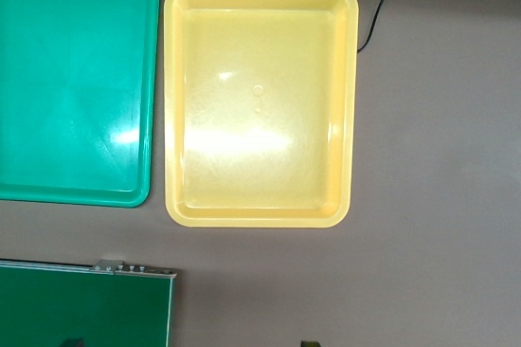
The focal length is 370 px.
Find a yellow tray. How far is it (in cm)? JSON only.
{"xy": [260, 210], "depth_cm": 54.8}
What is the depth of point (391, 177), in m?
0.55
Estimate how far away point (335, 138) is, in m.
0.53
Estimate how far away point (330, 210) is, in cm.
54.1
